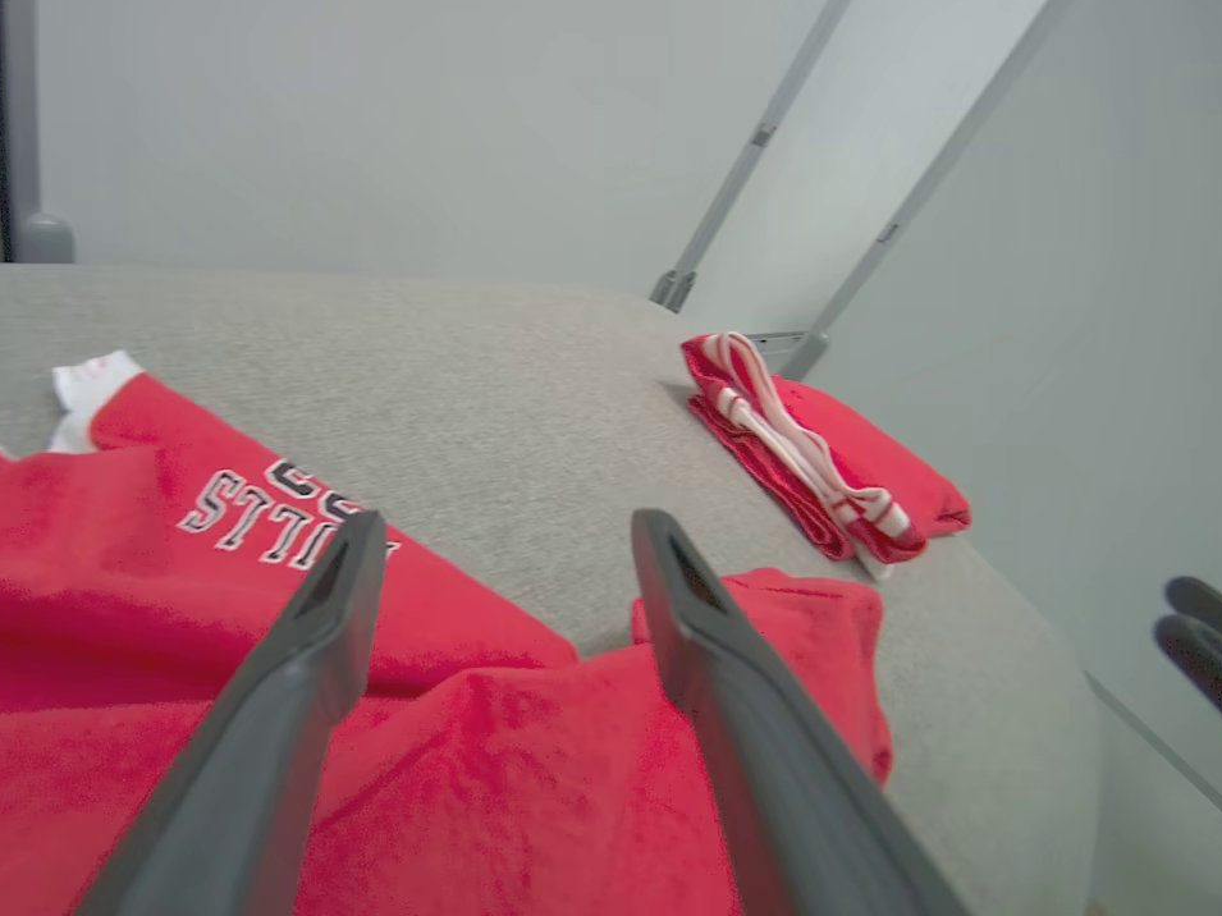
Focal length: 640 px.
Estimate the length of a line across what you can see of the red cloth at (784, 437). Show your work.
Physical size ~ 16.2 cm
Edge pixels: (686, 361), (922, 545)
Apparent size = sqrt((922 - 686)**2 + (545 - 361)**2) = 299 px
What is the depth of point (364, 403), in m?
0.270
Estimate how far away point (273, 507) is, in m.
0.177
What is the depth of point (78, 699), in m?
0.118
